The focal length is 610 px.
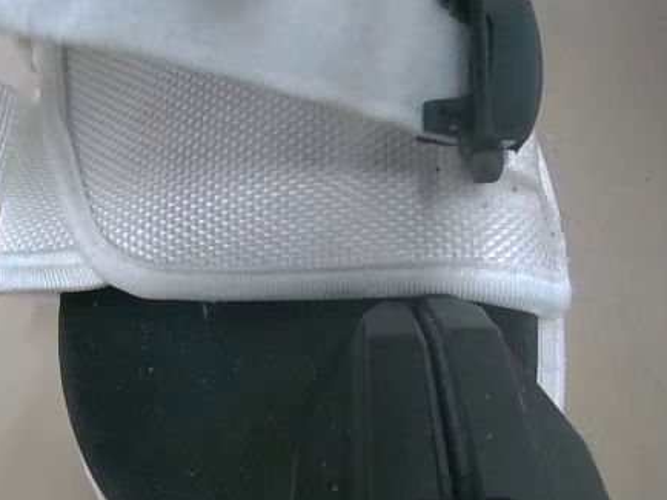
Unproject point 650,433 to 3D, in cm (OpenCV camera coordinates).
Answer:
(5.9, 3.4, 10.8)

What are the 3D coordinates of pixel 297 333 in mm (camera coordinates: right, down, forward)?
(-6, 13, 96)

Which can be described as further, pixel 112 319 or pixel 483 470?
pixel 112 319

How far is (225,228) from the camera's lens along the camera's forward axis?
3.79 inches

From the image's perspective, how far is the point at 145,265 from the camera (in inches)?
3.92

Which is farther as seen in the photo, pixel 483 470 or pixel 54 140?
pixel 54 140

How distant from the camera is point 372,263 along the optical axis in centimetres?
9.1

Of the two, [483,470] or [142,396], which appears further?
[142,396]

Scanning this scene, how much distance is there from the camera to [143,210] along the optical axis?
10.2cm

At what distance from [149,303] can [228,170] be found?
1.08 inches

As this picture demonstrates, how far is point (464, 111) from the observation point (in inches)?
3.39

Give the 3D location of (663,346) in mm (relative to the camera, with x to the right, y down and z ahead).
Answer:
(65, 19, 115)

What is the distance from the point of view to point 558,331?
105mm

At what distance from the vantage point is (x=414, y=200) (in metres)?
0.092

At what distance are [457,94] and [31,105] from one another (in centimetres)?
8.0

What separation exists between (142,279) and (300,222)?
0.092ft

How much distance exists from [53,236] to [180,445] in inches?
1.72

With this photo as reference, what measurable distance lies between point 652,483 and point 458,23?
8.5 centimetres

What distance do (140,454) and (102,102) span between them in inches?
2.41

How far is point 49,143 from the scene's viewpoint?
11.1 centimetres

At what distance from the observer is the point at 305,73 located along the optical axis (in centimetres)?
8.5
